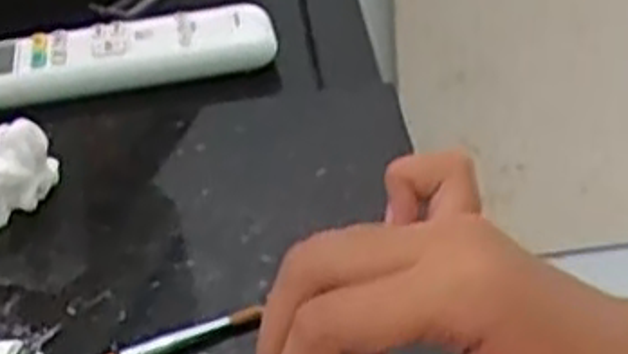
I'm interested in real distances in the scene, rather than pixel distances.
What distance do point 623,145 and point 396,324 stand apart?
1302mm

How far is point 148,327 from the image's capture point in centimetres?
37.7

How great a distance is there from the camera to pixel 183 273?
0.402 m

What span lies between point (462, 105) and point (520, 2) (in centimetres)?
26.2

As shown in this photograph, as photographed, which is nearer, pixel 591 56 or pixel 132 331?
pixel 132 331

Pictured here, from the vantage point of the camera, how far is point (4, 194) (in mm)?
420

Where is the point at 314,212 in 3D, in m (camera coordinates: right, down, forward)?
(0.000, 0.014, 0.428)

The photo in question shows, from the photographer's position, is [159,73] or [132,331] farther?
[159,73]

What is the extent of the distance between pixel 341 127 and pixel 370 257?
0.193m

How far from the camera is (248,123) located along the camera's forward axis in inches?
19.14

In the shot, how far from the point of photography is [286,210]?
428 mm

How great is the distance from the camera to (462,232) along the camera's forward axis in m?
0.295

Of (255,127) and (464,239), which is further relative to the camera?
(255,127)

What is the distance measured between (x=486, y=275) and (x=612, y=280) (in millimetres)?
1389

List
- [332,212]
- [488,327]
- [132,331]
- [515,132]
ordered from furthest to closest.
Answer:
[515,132], [332,212], [132,331], [488,327]

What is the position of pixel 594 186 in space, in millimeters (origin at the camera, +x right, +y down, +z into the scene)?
(422, 15, 1581)

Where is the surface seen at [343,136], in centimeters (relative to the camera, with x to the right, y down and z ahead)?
(1.3, -1.8, 47.2)

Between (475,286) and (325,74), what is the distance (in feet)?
0.911

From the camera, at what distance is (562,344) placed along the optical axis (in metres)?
0.286

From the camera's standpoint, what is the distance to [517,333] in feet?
0.920

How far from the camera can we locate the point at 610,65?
4.334 ft

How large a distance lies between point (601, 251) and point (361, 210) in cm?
123.1

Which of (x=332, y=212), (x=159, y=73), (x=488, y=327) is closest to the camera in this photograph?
(x=488, y=327)
